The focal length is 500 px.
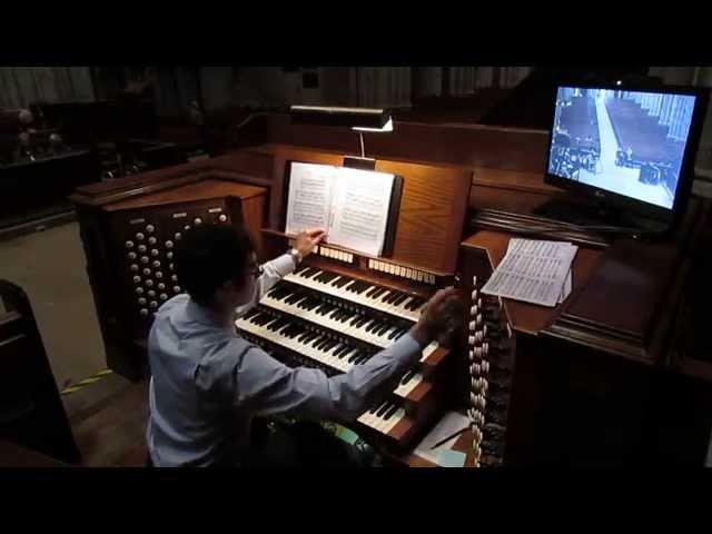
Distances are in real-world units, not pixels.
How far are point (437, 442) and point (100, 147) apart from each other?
7.47 meters

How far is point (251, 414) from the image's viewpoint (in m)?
1.57

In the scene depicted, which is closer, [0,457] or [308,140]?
[0,457]

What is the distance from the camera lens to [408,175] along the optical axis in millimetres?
2309

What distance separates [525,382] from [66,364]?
3288 mm

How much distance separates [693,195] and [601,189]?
2.67 feet

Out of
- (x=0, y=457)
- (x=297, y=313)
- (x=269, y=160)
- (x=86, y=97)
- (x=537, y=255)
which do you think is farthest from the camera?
(x=86, y=97)

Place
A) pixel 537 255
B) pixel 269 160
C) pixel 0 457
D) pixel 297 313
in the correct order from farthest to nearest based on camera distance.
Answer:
pixel 269 160
pixel 297 313
pixel 537 255
pixel 0 457

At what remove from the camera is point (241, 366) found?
4.84 feet

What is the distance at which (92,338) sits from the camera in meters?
3.82

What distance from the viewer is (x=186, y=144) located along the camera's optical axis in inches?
303

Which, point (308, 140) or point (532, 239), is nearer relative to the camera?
point (532, 239)

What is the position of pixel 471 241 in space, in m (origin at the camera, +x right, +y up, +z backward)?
(0.44, 0.10, -1.95)

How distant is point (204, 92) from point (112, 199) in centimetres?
829

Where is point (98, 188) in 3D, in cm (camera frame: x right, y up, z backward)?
(-142, 43, -279)

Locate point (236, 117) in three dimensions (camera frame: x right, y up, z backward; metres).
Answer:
(-1.53, 1.91, -6.45)

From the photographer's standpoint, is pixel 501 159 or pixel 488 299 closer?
pixel 488 299

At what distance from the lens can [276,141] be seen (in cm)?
360

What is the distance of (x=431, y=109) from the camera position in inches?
198

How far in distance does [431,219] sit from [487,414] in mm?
865

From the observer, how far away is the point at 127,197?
9.11 ft

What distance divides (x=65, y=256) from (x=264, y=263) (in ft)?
12.4

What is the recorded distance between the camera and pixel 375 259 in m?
2.41
